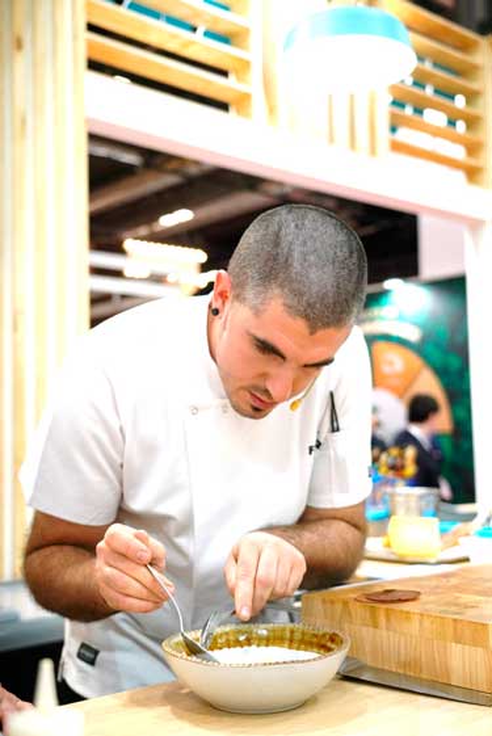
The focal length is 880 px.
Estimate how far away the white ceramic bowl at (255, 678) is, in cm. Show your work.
Edges: (163, 652), (347, 652)
Actual size: about 22.9 cm
Size in pixels = 347 - 163 = 184 px
Distance from the camera = focal length * actual size / size in pixels = 880 * 22.9 / 184 = 109.5 cm
